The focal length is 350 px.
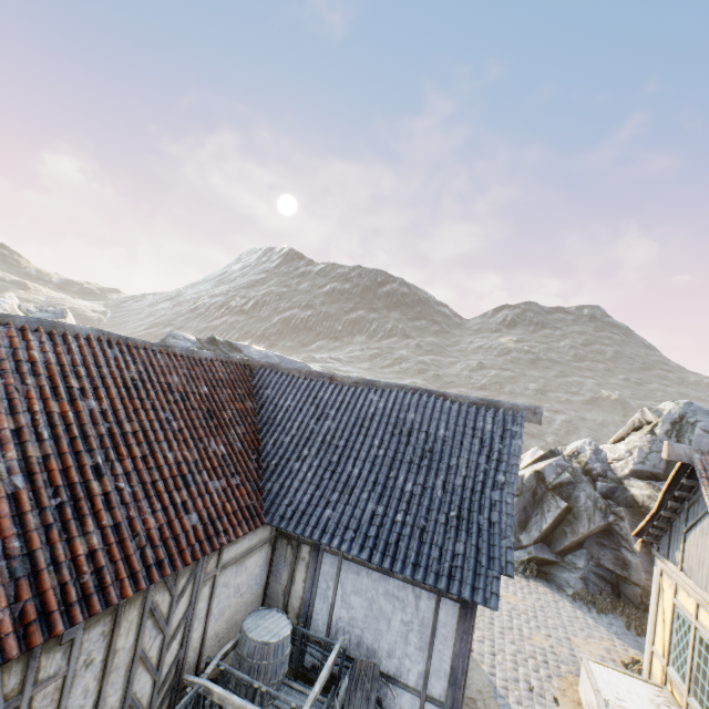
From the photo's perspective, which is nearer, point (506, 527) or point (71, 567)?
point (71, 567)

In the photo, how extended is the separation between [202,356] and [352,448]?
4318 millimetres

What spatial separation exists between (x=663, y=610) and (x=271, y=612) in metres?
8.89

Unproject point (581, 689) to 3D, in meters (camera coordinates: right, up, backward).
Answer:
(5.04, -7.45, -7.88)

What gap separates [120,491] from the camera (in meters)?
4.97

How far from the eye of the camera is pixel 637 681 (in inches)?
298

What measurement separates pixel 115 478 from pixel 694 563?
36.4ft

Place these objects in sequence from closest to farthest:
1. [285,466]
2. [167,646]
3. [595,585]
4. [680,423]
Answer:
[167,646] < [285,466] < [595,585] < [680,423]

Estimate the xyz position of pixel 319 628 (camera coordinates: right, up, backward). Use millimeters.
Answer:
(-708, -5562, -7191)

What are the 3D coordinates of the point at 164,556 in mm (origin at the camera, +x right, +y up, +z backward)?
(-2617, -2785, -4883)

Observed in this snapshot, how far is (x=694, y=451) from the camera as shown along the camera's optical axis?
7.30m

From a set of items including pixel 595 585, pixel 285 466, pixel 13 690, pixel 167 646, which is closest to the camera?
pixel 13 690

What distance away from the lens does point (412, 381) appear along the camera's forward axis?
198 ft

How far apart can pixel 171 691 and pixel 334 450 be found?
454cm

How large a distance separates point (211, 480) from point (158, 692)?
293cm

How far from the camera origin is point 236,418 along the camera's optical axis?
27.1 feet

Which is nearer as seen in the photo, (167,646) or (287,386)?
(167,646)

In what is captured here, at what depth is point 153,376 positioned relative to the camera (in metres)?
6.97

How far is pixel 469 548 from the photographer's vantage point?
6027 millimetres

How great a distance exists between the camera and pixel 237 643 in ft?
20.9

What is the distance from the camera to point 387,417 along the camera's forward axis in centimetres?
823

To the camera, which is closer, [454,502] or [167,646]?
[167,646]

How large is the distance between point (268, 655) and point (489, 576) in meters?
4.05
